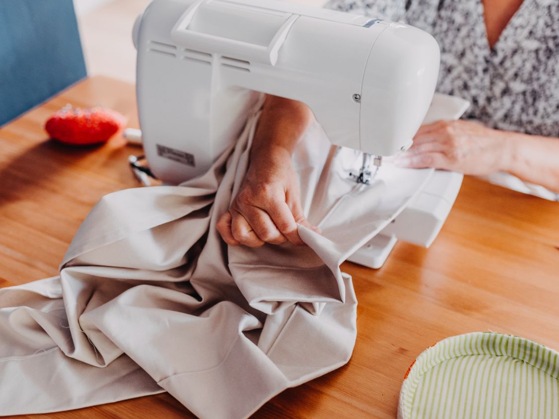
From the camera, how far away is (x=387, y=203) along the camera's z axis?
0.88 metres

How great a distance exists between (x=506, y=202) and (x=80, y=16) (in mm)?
3273

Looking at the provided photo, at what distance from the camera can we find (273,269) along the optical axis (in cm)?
81

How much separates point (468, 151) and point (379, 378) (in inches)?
19.2

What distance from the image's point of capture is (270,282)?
0.78m

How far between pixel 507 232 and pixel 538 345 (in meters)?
0.30

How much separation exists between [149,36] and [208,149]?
212 mm

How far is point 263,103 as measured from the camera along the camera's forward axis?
1039mm

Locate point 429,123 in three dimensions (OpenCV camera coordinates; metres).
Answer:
(0.30, -0.17, 1.07)

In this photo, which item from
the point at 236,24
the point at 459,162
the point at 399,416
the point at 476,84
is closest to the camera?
the point at 399,416

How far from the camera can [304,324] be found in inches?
30.1

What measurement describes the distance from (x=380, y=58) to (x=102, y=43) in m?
2.94

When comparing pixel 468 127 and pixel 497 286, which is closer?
pixel 497 286

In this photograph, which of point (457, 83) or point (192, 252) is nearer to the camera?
point (192, 252)

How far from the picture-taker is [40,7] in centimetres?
130

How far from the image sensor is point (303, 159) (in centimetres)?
96

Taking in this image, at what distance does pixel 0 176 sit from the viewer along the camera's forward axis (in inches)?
42.8

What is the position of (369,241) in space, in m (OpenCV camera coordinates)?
(0.16, 0.05, 0.93)

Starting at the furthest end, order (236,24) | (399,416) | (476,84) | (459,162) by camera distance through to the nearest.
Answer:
(476,84) → (459,162) → (236,24) → (399,416)

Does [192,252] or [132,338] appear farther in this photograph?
[192,252]

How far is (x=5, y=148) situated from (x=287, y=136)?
0.64m

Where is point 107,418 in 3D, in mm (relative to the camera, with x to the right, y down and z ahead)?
(-222, 270, 692)

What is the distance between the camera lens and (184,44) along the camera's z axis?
0.86 metres
